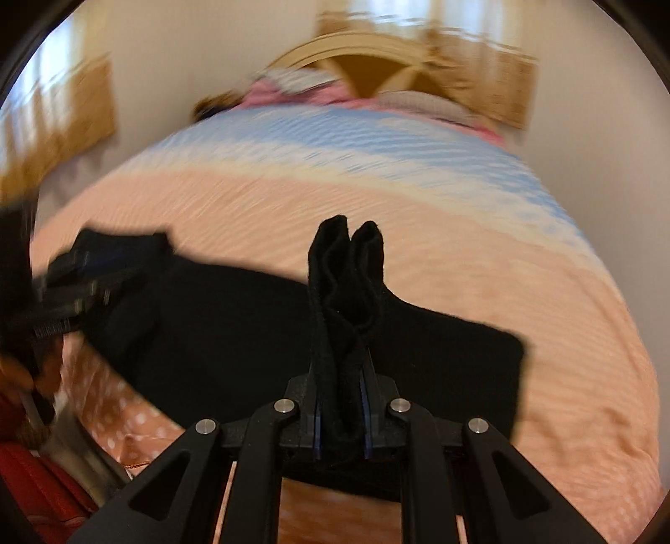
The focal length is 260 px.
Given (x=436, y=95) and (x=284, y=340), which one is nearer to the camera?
(x=284, y=340)

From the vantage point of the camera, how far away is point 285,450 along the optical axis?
6.2 centimetres

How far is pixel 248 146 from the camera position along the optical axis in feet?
1.93

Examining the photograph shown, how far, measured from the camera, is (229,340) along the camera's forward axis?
0.598ft

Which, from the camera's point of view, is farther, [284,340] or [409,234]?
[409,234]

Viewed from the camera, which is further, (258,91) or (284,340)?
(258,91)

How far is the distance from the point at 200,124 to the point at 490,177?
119.1 centimetres

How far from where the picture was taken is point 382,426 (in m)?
0.07

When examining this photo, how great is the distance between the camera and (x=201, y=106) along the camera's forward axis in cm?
130.4

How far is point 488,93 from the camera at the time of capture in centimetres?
108.8

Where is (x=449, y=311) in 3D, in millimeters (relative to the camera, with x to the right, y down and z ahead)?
(102, 21, 223)

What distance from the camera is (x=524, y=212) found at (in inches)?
17.18

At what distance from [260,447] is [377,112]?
52.51 inches

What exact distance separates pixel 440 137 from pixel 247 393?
1.00 metres

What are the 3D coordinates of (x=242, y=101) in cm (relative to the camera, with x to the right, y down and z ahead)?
(-69.6, -135.9, 140.9)

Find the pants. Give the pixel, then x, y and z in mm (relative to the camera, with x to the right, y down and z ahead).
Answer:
[230,335], at (-83, 36, 185)

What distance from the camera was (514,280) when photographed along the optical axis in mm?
270

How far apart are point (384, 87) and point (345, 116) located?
2.512 ft
